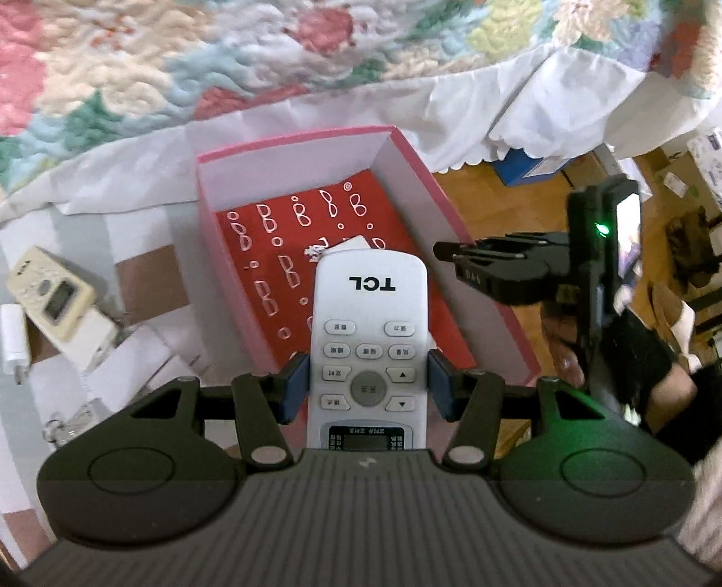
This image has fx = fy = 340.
estimated depth of the white TCL remote control located at (368, 348) (inches): 5
the striped cloth located at (145, 280) / the pink box located at (289, 151) distance (inches): 8
est. distance the white TCL remote control located at (368, 348) to the surface at (105, 330) (inches): 9
greater camera distance (the surface at (377, 341), the striped cloth located at (145, 280)): striped cloth located at (145, 280)
deeper of the surface at (465, 354) and the pink box located at (289, 151): surface at (465, 354)
the surface at (213, 280) distance to camera (inches): 13
viewer distance to the surface at (346, 174) (inches): 15
direct distance the surface at (538, 170)–the surface at (213, 280) (inches): 22
